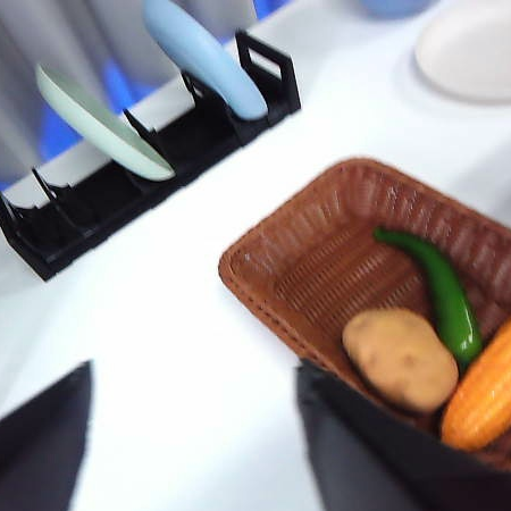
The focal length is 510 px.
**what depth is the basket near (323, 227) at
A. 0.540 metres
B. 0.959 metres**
A

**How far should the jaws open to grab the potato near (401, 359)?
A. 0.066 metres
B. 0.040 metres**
A

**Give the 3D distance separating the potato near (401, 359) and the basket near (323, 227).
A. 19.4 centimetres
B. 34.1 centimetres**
A

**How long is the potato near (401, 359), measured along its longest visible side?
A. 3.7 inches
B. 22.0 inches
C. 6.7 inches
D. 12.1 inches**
A

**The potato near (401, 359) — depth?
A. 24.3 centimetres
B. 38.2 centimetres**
B

